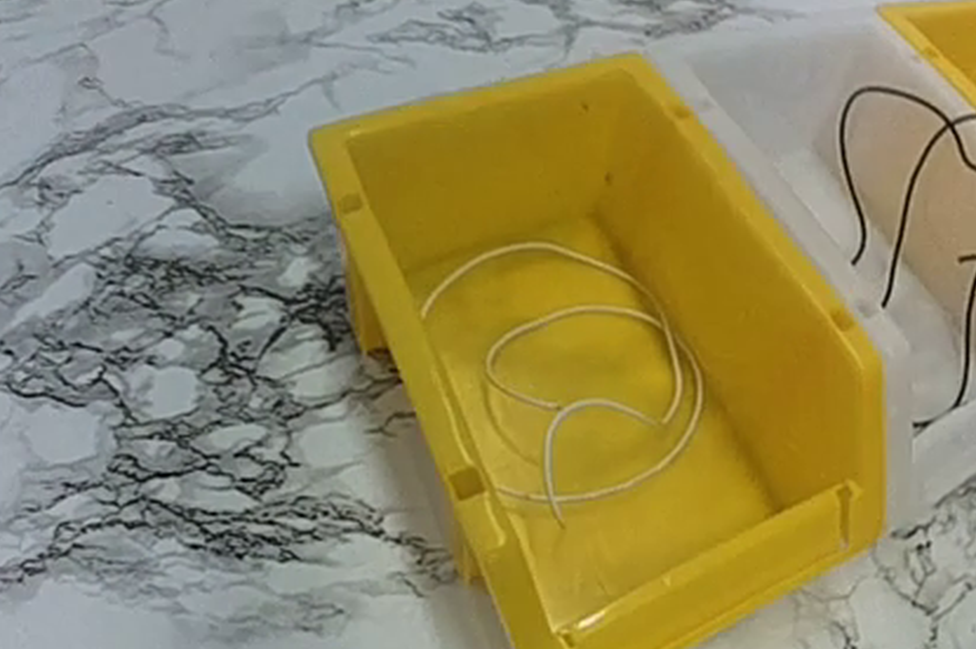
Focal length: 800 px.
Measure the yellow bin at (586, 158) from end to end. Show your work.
Real span ~ 18.0 cm
Opposite edges: (466, 93), (751, 610)
Span in the image = sqrt((751 - 466)**2 + (610 - 93)**2) = 590 px
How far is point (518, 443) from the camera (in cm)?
26.5
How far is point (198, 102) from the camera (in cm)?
34.1
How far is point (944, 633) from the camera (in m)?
0.243
